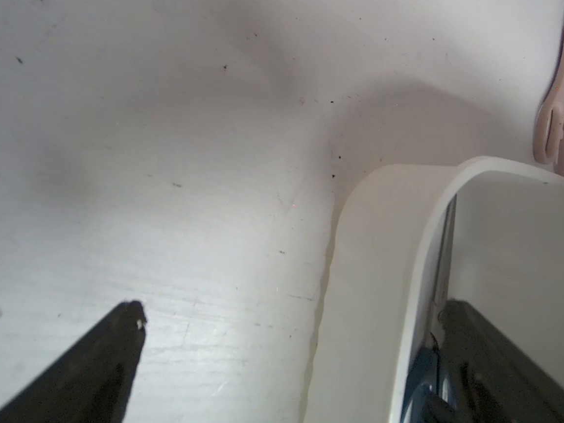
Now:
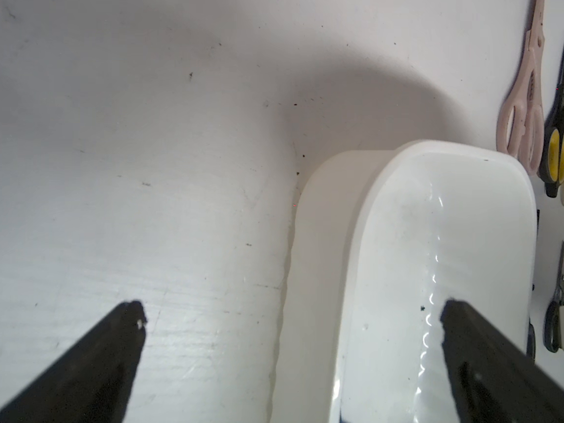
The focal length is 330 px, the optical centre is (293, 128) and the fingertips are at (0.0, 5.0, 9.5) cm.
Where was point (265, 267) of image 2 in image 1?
[298, 277]
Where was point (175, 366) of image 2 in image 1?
[204, 383]
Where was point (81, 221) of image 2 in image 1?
[107, 224]
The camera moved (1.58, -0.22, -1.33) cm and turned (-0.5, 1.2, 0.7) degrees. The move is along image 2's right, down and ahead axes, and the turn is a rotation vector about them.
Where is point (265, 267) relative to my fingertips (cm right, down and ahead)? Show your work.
Match in image 1: (298, 277)
Lens distortion: small
Corrected for the turn = (298, 277) rotated by (0.5, -1.2, -0.7) degrees = (293, 273)
Shift in x = 293 − 265 = 28 px
Pixels from centre = 293 − 293 = 0 px
Depth = (focal length × move right − pixels from centre × move ahead) ÷ shift = (330 × 1.58 − 0 × (-1.33)) ÷ 28 = (521.4 − 0) ÷ 28 = 521.4 ÷ 28 = 18.6 cm
Right of the camera ≈ -1.6 cm
Down from the camera ≈ 7.4 cm
Offset = (right, down, depth) − fingertips = (-1.6, 7.4, 18.6) − (0.0, 5.0, 9.5) = (-1.6, 2.4, 9.1) cm
Between the fingers? no
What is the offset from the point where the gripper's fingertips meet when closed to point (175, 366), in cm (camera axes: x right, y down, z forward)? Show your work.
Match in image 1: (204, 383)
Lens distortion: small
Corrected for the turn = (204, 383) rotated by (0.5, -1.2, -0.7) degrees = (200, 381)
Shift in x = 200 − 175 = 25 px
Pixels from centre = 200 − 293 = -93 px
Depth = (focal length × move right − pixels from centre × move ahead) ÷ shift = (330 × 1.58 − (-93) × (-1.33)) ÷ 25 = (521.4 − 123.69) ÷ 25 = 397.71 ÷ 25 = 15.9 cm
Right of the camera ≈ -5.7 cm
Down from the camera ≈ 10.8 cm
Offset = (right, down, depth) − fingertips = (-5.7, 10.8, 15.9) − (0.0, 5.0, 9.5) = (-5.7, 5.8, 6.4) cm
Between the fingers? no
